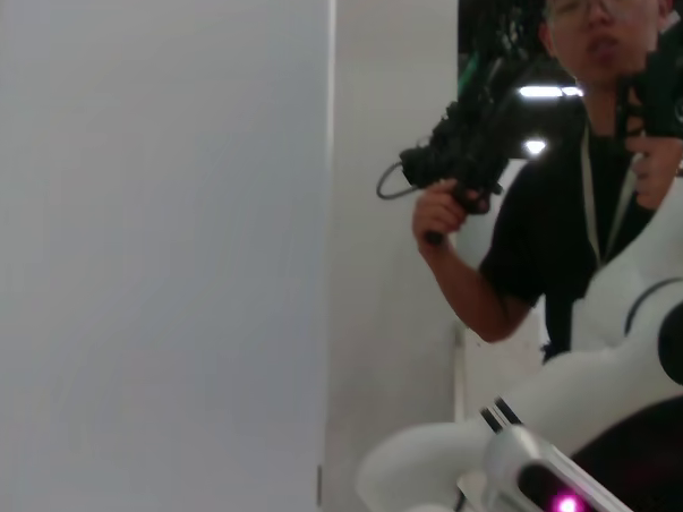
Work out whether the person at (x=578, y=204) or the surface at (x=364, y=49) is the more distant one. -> the surface at (x=364, y=49)
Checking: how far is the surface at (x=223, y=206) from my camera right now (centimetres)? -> 78.4 cm
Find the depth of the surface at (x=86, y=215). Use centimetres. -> 77.8 cm
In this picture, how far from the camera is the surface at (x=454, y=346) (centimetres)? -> 131.0 cm
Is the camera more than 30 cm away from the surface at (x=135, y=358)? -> yes
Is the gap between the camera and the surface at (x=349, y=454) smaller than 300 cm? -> yes
